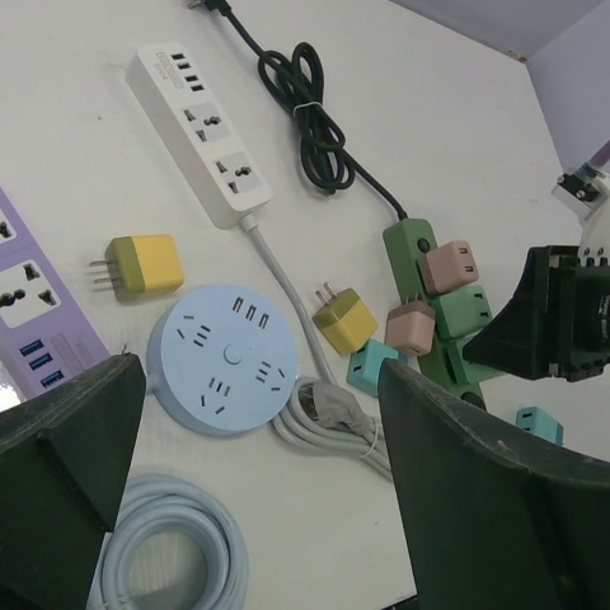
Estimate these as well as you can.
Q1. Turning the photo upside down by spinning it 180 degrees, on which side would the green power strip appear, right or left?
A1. left

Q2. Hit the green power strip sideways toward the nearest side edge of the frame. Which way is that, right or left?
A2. right

